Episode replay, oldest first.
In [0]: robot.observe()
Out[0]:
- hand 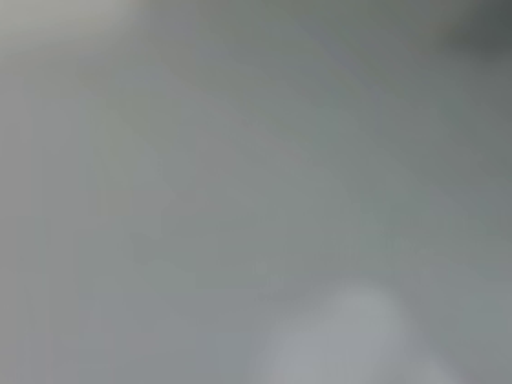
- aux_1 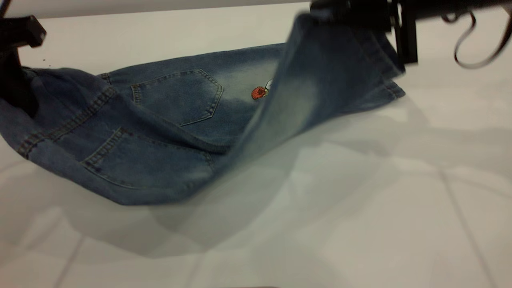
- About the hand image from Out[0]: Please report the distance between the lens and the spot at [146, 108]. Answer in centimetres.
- It's 21.4 cm away.
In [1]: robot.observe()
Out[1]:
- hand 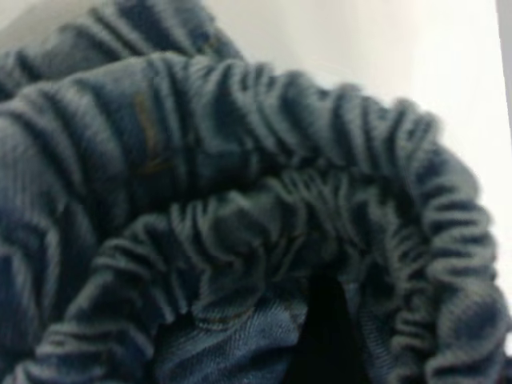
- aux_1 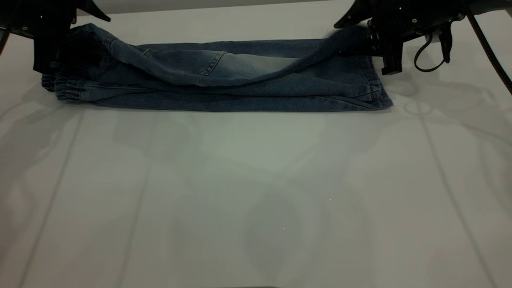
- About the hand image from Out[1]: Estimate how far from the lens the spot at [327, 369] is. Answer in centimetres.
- Roughly 8.5 cm.
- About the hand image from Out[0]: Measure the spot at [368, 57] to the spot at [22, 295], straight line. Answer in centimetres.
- Just about 8.2 cm.
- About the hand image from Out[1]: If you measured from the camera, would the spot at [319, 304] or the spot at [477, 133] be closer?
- The spot at [319, 304].
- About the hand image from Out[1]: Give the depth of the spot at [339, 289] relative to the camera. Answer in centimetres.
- Looks like 11.3 cm.
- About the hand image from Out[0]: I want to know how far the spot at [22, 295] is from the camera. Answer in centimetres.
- The camera is 22.2 cm from the spot at [22, 295].
